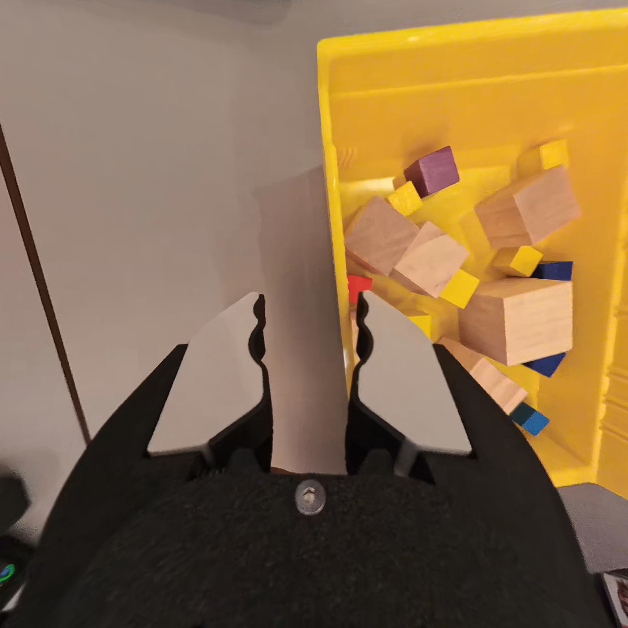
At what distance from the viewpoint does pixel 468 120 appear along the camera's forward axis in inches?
6.29

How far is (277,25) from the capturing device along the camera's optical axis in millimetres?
182

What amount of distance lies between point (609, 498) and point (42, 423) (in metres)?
0.598

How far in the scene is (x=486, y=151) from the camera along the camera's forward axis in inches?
7.88

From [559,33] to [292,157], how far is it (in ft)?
0.486

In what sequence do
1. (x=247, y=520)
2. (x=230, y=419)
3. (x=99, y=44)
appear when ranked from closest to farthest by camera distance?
(x=247, y=520), (x=230, y=419), (x=99, y=44)

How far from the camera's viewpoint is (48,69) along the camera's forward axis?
17.7cm

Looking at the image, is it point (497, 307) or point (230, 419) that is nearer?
point (230, 419)

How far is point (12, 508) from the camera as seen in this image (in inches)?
10.14

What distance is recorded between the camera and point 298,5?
18.0 cm

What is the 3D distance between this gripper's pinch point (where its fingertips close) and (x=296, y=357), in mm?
102

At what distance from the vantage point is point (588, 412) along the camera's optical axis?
21.3cm

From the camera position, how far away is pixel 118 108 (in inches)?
7.27

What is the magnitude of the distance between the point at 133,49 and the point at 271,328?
0.216m

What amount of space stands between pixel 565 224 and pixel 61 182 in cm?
37.5

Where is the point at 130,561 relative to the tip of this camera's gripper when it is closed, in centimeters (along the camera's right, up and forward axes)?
(-2.8, -4.8, -10.2)

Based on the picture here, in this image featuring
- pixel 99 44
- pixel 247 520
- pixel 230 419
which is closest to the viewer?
pixel 247 520

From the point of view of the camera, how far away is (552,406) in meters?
0.242

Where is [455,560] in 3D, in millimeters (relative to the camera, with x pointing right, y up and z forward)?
(22, -39, 42)

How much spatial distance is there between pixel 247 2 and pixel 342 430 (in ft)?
1.107

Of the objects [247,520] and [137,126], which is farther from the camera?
[137,126]

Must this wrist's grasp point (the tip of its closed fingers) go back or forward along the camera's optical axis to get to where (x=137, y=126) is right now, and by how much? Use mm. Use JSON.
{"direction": "forward", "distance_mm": 45}

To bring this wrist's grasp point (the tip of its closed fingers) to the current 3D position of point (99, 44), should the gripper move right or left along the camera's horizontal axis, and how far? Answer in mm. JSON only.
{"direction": "left", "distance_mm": 142}

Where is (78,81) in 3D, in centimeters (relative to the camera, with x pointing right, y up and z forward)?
(-16.1, 15.8, 18.0)

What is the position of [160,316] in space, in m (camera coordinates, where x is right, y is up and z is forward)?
(-0.126, -0.002, 0.217)

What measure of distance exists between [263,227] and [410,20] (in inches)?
7.04

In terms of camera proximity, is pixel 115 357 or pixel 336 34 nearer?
pixel 336 34
